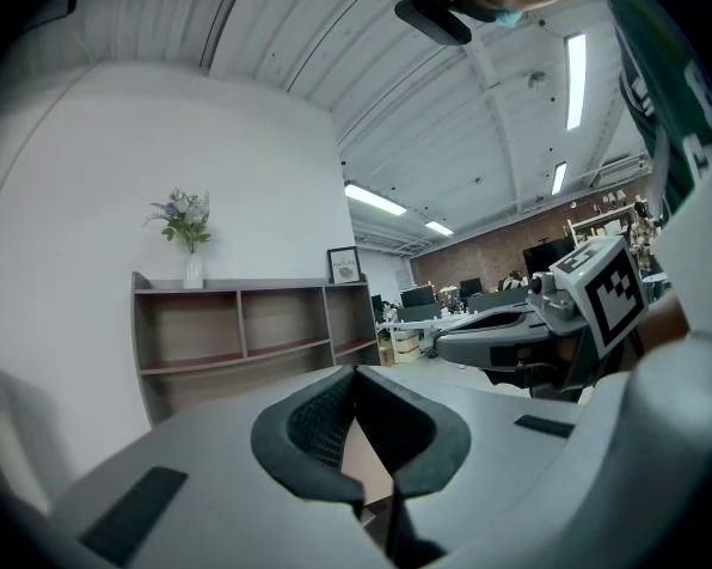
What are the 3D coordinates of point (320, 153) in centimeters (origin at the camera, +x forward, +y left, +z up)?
(110.0, 25.3, 93.6)

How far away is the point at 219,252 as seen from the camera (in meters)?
0.60

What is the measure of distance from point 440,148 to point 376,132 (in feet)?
3.40

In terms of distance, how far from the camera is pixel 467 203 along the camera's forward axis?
3820 millimetres

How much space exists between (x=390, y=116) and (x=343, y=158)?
2.685ft

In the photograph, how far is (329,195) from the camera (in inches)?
41.86

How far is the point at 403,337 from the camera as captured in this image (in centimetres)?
376.1

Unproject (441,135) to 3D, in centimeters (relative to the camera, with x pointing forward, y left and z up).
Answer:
(182.1, -113.5, 195.9)

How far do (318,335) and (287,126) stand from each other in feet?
4.44

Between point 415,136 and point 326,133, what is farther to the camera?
point 415,136

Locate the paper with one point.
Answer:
[363,453]

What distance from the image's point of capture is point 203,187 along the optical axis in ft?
1.87

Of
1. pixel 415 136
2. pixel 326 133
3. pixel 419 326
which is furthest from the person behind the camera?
pixel 419 326

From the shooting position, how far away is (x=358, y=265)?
37.29 inches

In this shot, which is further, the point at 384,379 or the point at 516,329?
the point at 516,329

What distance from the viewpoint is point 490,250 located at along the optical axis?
16.236 feet

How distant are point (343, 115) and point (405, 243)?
4.22 meters

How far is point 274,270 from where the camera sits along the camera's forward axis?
742 mm
